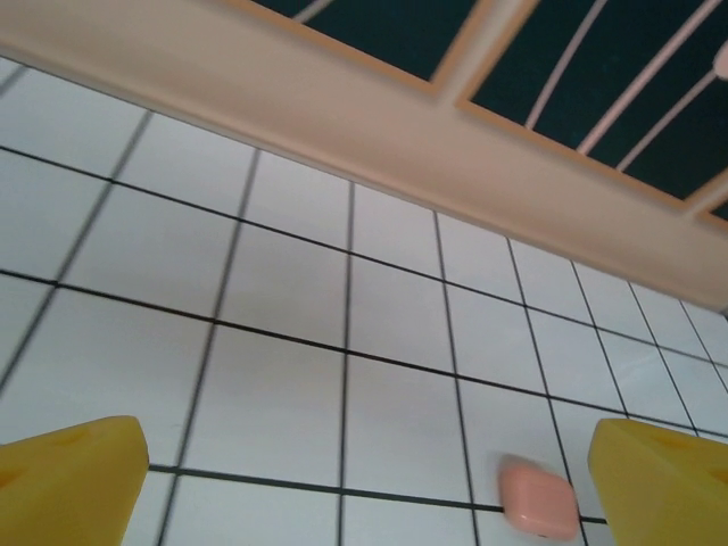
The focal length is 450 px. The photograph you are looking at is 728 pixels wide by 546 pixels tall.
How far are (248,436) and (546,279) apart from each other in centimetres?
38.2

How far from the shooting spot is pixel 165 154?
0.384 meters

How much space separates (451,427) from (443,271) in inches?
6.26

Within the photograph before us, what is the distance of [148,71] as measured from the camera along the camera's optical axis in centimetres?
41.5

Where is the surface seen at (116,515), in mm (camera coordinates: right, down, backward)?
(-45, 44, -82)

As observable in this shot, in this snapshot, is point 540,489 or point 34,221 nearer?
point 34,221

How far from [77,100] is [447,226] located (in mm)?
366

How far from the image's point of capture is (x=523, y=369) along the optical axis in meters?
0.416

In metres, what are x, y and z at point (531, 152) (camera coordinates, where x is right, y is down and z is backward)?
(0.181, -0.131, -0.478)

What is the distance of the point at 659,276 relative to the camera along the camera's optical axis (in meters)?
0.625

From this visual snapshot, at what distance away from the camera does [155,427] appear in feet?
0.854

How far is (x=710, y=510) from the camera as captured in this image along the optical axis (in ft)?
0.205

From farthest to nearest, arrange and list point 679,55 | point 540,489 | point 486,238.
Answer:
1. point 486,238
2. point 679,55
3. point 540,489

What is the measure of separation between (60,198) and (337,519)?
289 millimetres

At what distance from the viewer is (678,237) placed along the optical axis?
573 millimetres

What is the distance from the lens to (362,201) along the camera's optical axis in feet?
1.499

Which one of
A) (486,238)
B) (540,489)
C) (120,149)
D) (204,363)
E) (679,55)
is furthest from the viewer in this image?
(486,238)

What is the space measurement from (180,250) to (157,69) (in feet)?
0.646

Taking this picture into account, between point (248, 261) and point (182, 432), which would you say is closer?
point (182, 432)

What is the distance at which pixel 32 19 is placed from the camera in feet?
1.257

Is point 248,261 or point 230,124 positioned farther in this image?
point 230,124

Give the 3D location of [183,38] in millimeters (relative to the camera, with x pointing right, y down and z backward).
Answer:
(-157, -209, -393)

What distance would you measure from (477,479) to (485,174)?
0.318 meters
